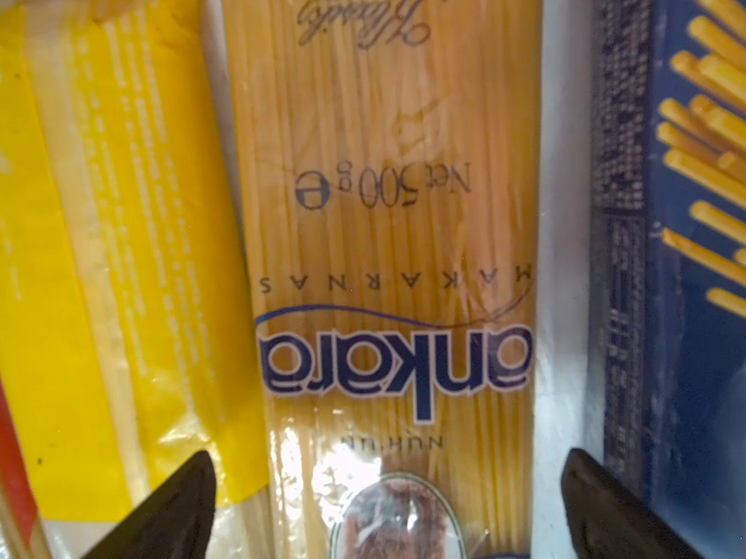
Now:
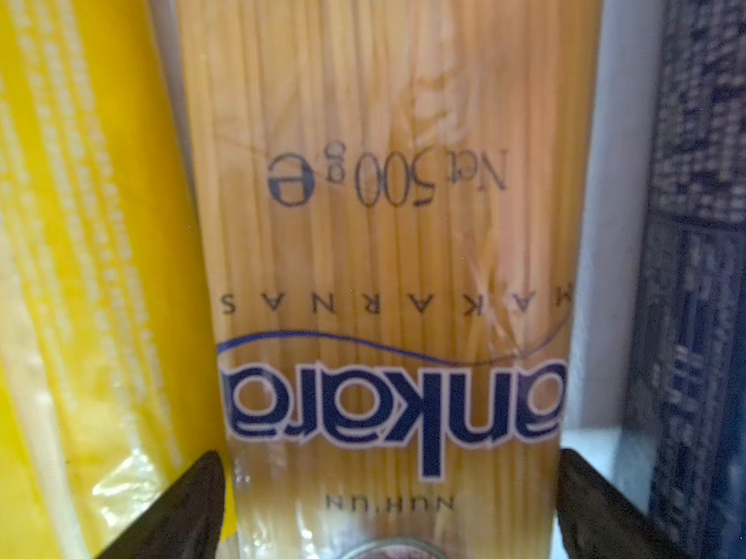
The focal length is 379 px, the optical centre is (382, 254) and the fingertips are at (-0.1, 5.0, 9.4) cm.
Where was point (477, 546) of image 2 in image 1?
[463, 479]
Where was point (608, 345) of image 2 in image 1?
[571, 321]
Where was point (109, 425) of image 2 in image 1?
[170, 387]
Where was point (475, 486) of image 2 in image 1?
[459, 428]
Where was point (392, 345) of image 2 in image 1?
[389, 314]
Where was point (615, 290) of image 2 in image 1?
[573, 275]
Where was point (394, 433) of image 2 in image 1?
[393, 385]
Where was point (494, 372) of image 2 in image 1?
[469, 332]
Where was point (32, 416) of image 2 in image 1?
[113, 379]
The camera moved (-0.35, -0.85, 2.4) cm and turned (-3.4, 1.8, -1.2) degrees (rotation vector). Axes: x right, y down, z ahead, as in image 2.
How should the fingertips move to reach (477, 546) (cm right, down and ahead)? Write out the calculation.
Same point in image 1: (463, 479)
Lens distortion: small
Corrected for the turn = (463, 479) rotated by (3.4, -1.8, 1.2) degrees = (444, 450)
Disparity in y = 450 - 546 = -96 px
Pixels from centre = 450 - 254 = 196 px
Depth = (focal length · move down - pixels from centre · move ahead) / disparity = (379 · (-0.85) - 196 · 2.4) / (-96) = (-322.15 - 470.4) / (-96) = -792.55 / (-96) = 8.3 cm
Right of the camera ≈ 2.1 cm
Down from the camera ≈ 6.0 cm
Offset = (right, down, depth) - fingertips = (2.1, 6.0, 8.3) - (-0.1, 5.0, 9.4) = (2.2, 1.0, -1.1) cm
If I closed now, would that point be between the fingertips? maybe
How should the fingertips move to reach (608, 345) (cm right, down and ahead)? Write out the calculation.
Same point in image 1: (571, 321)
Lens distortion: small
Corrected for the turn = (571, 321) rotated by (3.4, -1.8, 1.2) degrees = (554, 301)
Disparity in x = 554 - 608 = -54 px
Pixels from centre = 554 - 382 = 172 px
Depth = (focal length · move right - pixels from centre · move ahead) / disparity = (379 · (-0.35) - 172 · 2.4) / (-54) = (-132.65 - 412.8) / (-54) = -545.45 / (-54) = 10.1 cm
Right of the camera = (x - centre x) · depth / focal length = (608 - 382) · 10.1 / 379 = 6.0 cm
Down from the camera = (y - centre y) · depth / focal length = (345 - 254) · 10.1 / 379 = 2.4 cm
Offset = (right, down, depth) - fingertips = (6.0, 2.4, 10.1) - (-0.1, 5.0, 9.4) = (6.1, -2.6, 0.7) cm
If I closed now, would that point be between the fingertips? no
